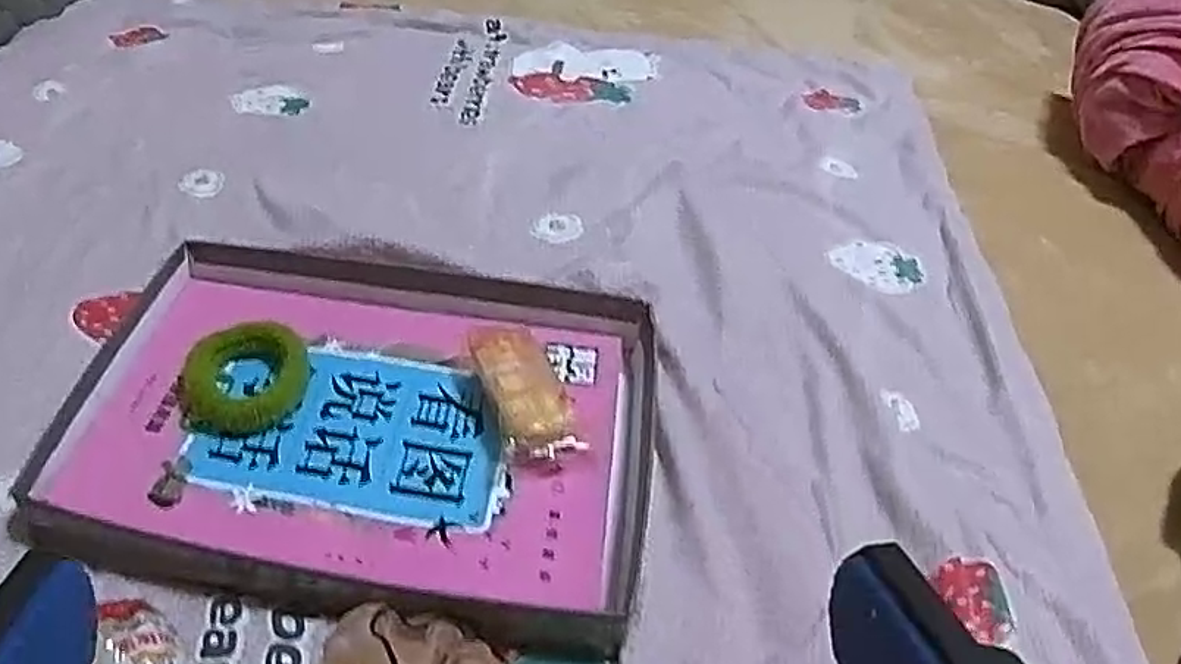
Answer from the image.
> Which side edge of the frame is the green hair scrunchie closest to: right or left? Answer in JSON.
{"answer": "left"}
> With the least rotation, the arm should get the green hair scrunchie off the edge of the image. Should the camera yaw left or right? Answer in JSON.
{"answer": "right"}
